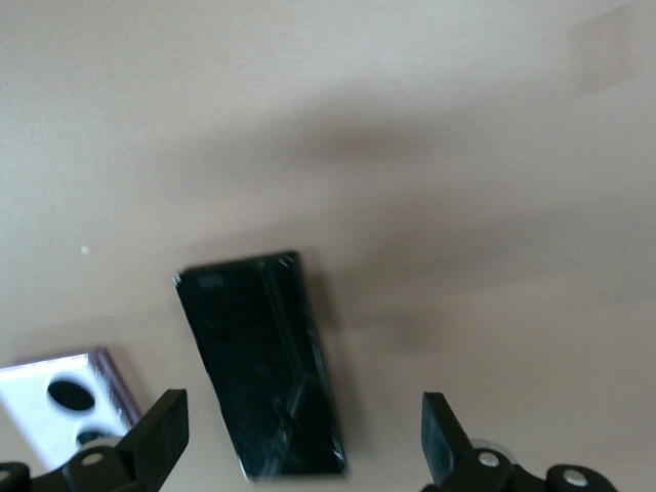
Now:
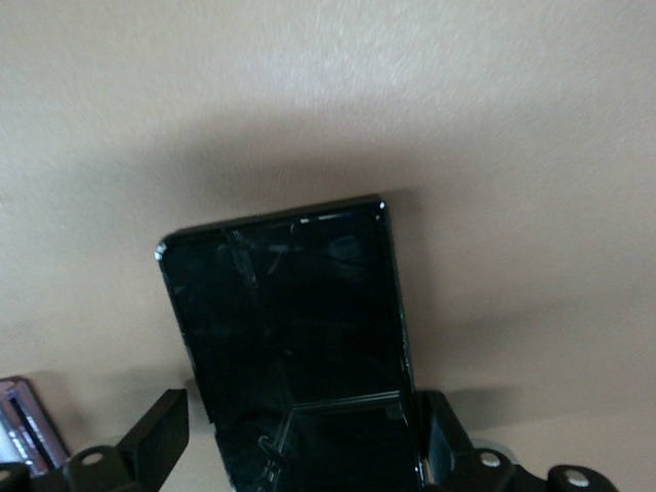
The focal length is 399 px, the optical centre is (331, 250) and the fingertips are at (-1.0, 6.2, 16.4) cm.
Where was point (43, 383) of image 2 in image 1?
[115, 352]
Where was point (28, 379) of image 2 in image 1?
[106, 348]
